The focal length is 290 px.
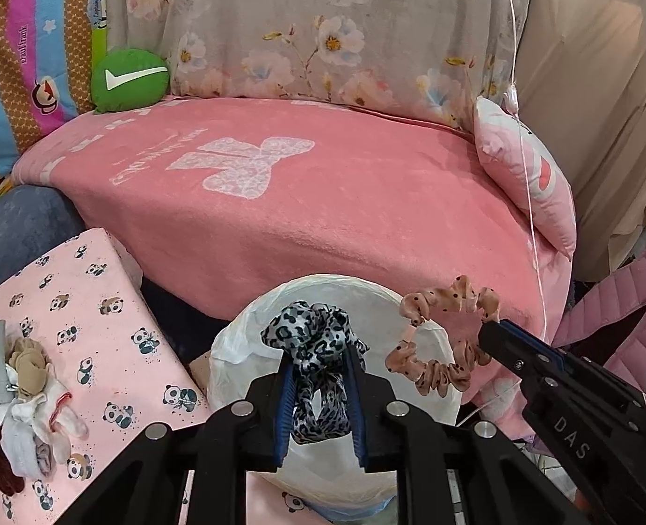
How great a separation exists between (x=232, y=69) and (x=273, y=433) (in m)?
1.132

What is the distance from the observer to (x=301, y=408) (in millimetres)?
105

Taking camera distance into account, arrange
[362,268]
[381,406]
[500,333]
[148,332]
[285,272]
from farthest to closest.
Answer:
[285,272] → [362,268] → [148,332] → [500,333] → [381,406]

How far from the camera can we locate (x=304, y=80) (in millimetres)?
832

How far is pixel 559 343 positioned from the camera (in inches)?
22.85

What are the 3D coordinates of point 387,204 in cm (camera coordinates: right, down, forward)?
(10.0, -9.1, 43.6)

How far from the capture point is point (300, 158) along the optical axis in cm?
52.1

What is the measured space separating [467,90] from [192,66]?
0.971 metres

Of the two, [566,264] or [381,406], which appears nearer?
[381,406]

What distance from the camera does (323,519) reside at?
16.6cm

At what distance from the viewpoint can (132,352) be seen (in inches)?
9.70

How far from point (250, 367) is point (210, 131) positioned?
22.83 inches

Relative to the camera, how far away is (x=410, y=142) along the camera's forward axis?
671 millimetres

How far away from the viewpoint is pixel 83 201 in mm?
469

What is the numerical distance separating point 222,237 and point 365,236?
0.662 ft

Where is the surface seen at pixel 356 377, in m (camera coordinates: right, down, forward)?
(0.011, 0.039, 0.091)

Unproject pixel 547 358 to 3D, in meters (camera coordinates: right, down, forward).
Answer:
(0.111, 0.045, 0.104)

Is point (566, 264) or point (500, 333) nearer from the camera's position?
point (500, 333)

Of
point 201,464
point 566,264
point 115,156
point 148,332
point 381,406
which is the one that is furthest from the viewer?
point 566,264

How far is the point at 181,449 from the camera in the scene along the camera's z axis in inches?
2.31

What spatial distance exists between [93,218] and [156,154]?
0.207 m

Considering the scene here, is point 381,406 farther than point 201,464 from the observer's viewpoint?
Yes

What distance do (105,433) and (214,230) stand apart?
1.003ft
